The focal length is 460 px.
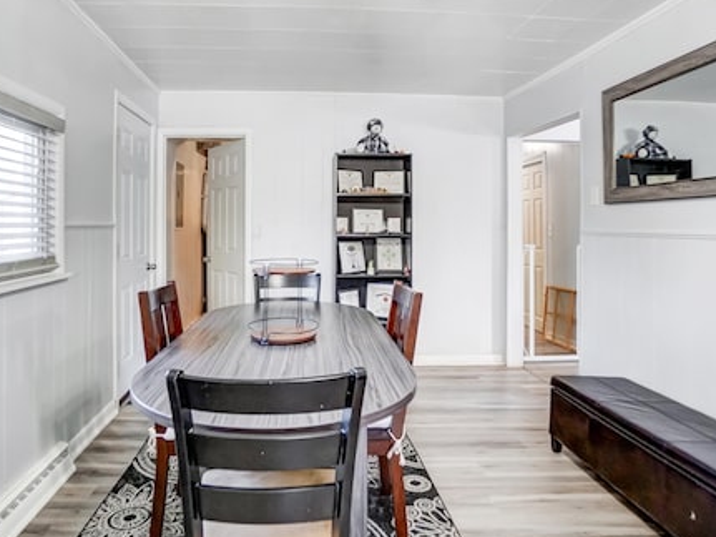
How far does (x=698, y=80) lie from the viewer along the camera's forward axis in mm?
2264

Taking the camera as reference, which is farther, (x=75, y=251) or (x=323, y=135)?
(x=323, y=135)

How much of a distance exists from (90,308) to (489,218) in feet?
10.5

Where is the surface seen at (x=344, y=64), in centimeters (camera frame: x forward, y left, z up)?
(315, 11, 145)

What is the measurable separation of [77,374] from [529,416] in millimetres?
2728

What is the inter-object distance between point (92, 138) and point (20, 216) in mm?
832

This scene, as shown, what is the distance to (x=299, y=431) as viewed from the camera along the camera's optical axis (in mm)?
1083

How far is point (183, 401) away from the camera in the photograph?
0.96m

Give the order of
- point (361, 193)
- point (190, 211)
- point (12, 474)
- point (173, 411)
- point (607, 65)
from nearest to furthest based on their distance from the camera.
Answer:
point (173, 411), point (12, 474), point (607, 65), point (361, 193), point (190, 211)

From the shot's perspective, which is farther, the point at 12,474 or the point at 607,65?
the point at 607,65

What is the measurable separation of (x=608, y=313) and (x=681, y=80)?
1.34m

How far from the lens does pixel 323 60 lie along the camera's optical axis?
121 inches

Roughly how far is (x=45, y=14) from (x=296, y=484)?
226 cm

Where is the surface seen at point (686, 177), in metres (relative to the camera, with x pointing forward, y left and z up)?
(2.34, -1.58, 0.45)

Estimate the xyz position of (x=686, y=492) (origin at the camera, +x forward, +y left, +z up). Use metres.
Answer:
(1.81, -1.16, -0.79)

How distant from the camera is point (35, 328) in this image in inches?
76.6

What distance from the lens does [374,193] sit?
3.73 meters

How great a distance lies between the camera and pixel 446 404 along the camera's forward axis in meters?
3.27

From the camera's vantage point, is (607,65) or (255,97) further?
(255,97)

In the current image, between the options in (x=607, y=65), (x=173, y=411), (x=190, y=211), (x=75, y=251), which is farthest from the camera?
(x=190, y=211)

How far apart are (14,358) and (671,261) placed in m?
3.08

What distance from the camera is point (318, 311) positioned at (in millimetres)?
2500

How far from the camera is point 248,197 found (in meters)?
3.84
